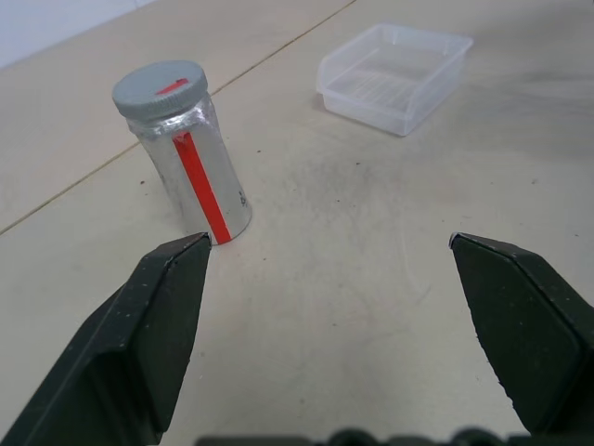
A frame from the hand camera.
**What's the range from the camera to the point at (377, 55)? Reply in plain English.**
Around 0.379 m.

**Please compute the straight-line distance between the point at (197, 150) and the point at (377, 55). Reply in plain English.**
Around 0.267 m, point to point.

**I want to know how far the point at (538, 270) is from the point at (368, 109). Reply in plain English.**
Around 0.251 m, point to point.

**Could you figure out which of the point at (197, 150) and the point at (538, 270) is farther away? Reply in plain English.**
My answer is the point at (197, 150).

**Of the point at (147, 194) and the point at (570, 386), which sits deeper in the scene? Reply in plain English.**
The point at (147, 194), it's more distant.

